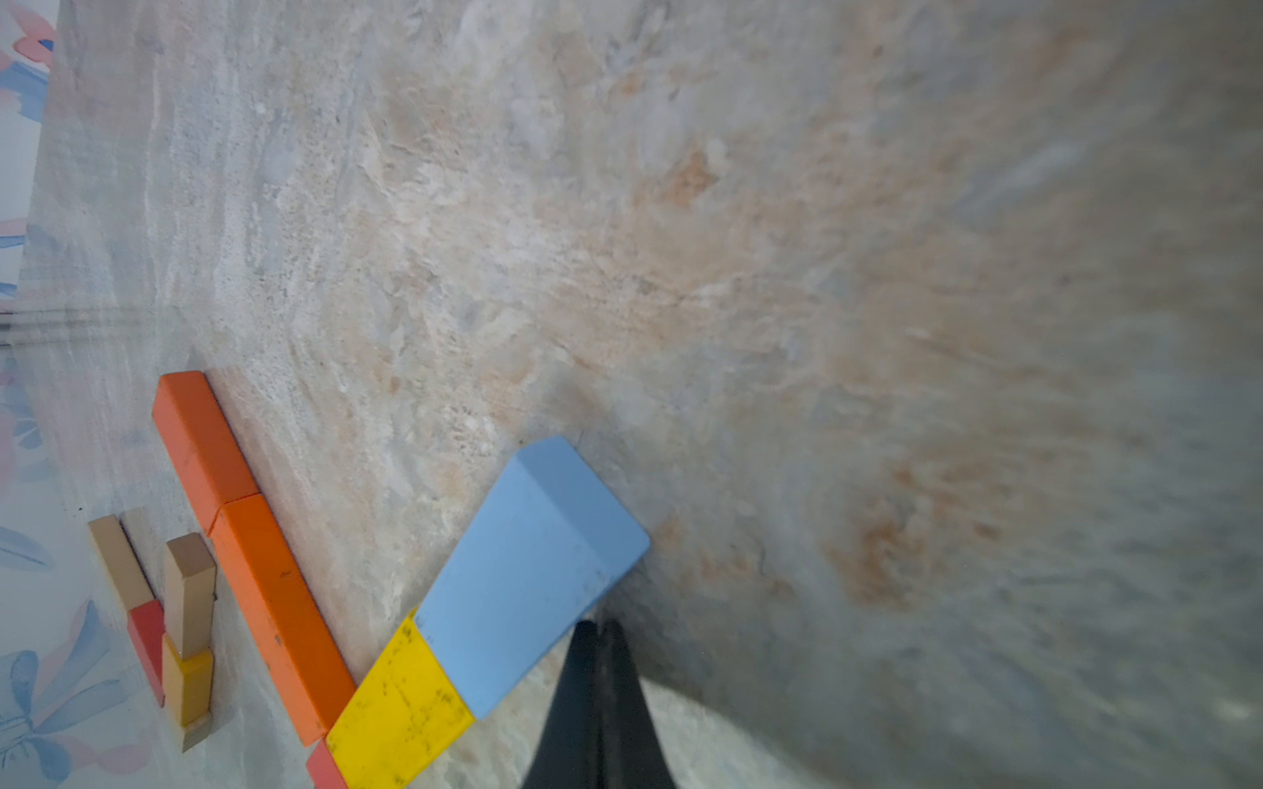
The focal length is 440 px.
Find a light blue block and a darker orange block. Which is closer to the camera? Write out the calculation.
Light blue block: pixel (554, 540), depth ≈ 8.3 cm
Darker orange block: pixel (309, 672), depth ≈ 16.1 cm
Compare the depths: 8.3 < 16.1
Closer: light blue block
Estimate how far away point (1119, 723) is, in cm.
5.7
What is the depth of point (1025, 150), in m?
0.05
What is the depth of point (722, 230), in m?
0.07
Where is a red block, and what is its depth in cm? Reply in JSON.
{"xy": [147, 628], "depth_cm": 29.8}
